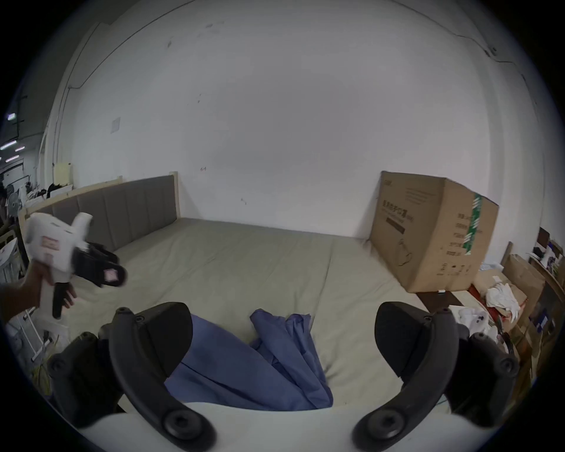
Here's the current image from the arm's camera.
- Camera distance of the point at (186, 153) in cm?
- I'd estimate 106.6 centimeters.
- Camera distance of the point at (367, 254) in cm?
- I'd estimate 86.1 centimeters.
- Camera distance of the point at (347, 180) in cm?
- I'd estimate 100.2 centimeters.
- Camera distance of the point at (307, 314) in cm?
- I'd estimate 43.7 centimeters.
